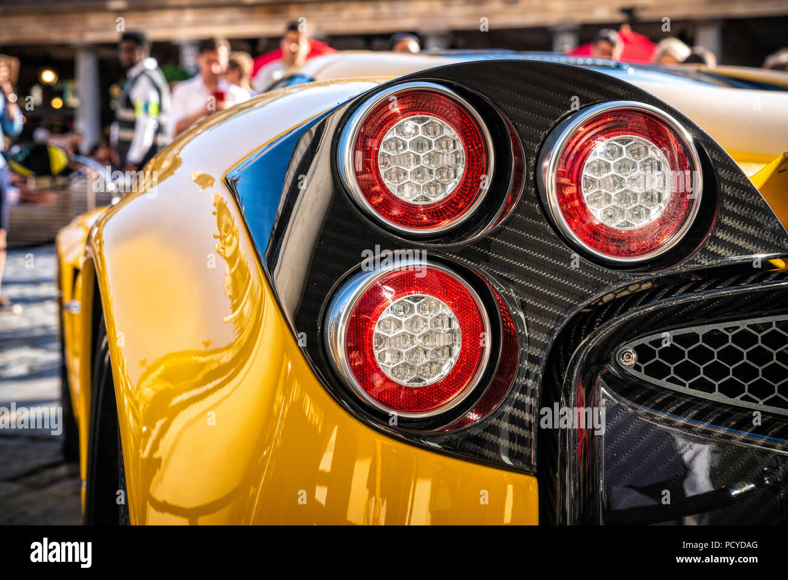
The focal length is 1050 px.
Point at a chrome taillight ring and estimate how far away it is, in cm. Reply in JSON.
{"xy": [606, 196], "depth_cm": 78.8}
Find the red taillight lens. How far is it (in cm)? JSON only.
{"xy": [410, 340], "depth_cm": 78.9}
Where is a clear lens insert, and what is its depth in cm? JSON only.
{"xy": [625, 182], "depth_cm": 78.9}
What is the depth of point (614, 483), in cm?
81.2
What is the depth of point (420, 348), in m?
0.790
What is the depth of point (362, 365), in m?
0.786
